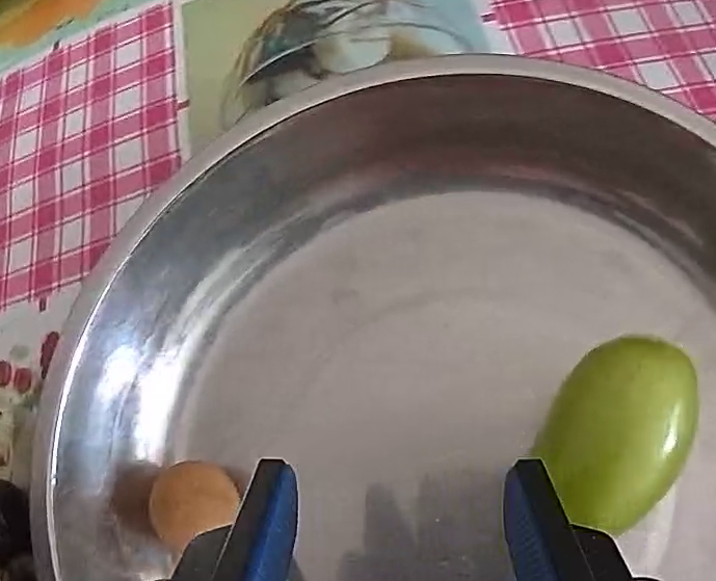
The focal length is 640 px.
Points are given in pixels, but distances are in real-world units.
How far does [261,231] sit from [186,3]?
0.422 ft

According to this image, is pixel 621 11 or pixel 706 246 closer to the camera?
pixel 706 246

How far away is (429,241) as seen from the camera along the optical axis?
19.1cm

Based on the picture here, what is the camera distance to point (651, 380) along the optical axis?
0.435ft

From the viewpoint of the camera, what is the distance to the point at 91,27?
0.852 feet

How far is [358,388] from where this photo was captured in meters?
0.183

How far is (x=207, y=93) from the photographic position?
9.11 inches

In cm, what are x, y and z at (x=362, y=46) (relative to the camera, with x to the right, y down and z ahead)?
(0.1, -9.0, 22.4)

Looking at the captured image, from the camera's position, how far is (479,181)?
0.191 m

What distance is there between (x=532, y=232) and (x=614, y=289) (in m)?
0.030

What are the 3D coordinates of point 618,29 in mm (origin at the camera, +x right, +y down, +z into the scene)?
(95, -97, 207)

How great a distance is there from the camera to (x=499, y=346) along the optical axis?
178 mm

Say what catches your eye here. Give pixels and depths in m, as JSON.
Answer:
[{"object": "tan fruit", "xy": [192, 502], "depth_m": 0.160}]

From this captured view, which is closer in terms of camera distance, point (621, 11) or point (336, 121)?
point (336, 121)

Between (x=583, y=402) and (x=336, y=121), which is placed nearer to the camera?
(x=583, y=402)

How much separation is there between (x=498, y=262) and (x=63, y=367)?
0.130 metres

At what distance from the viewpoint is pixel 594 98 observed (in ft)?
0.541

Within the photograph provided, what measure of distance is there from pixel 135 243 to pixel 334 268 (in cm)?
6.0
